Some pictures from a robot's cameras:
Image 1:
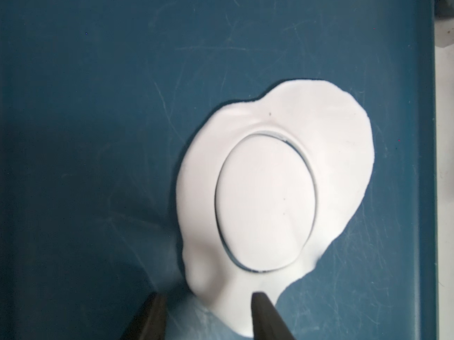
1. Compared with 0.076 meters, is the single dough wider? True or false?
True.
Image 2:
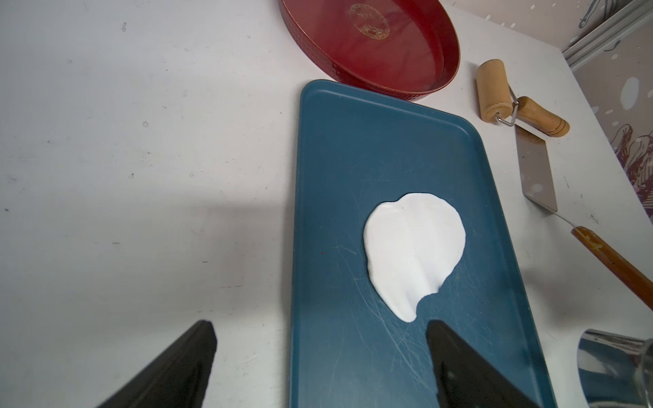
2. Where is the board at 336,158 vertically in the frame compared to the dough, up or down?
Up.
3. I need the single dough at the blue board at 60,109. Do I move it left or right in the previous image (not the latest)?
Left.
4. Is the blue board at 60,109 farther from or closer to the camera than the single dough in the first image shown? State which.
Closer.
